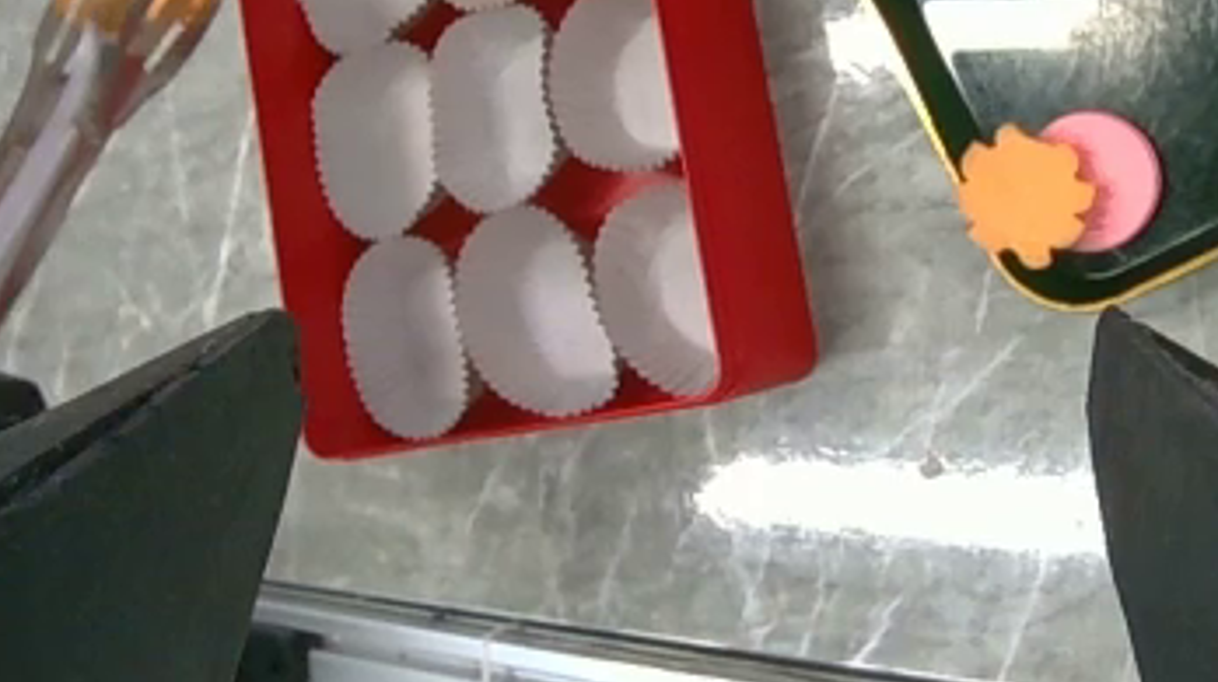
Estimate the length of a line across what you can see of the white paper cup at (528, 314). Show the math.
True span: about 8.3 cm
Edge pixels: (497, 214), (560, 417)
Span in the image = sqrt((560 - 497)^2 + (417 - 214)^2) = 213 px
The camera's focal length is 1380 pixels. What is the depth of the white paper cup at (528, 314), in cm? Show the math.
Depth = focal length * true span / span in the image = 1380 * 8.3 / 213 = 53.8 cm
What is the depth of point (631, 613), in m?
0.537
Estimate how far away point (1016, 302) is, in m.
0.462
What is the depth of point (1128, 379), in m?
0.132
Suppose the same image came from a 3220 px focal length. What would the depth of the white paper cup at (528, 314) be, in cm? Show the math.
Depth = focal length * true span / span in the image = 3220 * 8.3 / 213 = 125.5 cm
